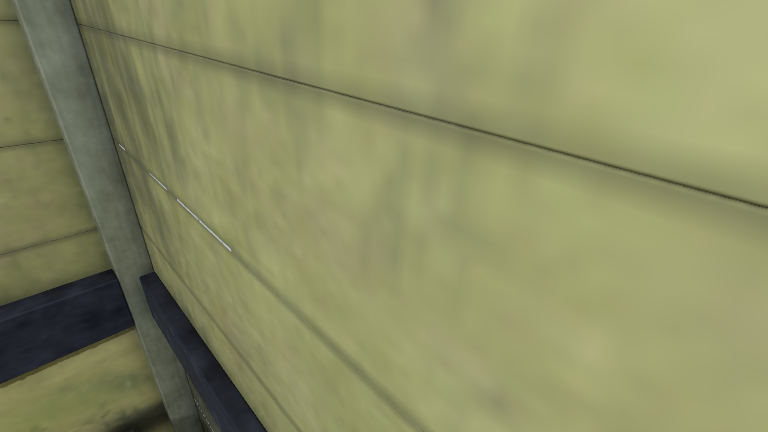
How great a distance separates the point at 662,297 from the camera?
8.3 centimetres

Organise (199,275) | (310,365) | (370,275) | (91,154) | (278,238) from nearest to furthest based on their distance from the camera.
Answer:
(370,275) < (278,238) < (310,365) < (199,275) < (91,154)

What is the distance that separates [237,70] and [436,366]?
0.588ft

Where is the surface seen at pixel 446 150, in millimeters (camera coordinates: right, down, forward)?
(20, -21, 114)

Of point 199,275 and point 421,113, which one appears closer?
point 421,113

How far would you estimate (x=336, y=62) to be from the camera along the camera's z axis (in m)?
0.137

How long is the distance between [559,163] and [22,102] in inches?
25.48

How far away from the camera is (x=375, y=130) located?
0.133m

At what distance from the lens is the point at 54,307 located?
0.542 meters

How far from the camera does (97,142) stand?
0.505 m

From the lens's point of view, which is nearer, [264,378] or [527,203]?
[527,203]

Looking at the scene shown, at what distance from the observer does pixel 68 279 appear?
22.66 inches

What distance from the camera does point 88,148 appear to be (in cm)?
50.1

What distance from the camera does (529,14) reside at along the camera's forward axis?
0.085 meters

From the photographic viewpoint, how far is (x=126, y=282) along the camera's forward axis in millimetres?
604

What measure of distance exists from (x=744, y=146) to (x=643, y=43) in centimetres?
2.7

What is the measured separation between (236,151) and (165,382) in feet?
2.363

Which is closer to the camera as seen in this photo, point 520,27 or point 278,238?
point 520,27

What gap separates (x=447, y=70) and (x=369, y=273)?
95 millimetres

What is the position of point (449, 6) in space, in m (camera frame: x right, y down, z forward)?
(0.018, -0.057, 0.098)

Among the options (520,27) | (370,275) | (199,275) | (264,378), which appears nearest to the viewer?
(520,27)

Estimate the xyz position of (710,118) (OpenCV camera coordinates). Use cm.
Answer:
(6.2, -1.8, 6.8)

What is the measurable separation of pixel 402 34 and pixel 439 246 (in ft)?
0.232
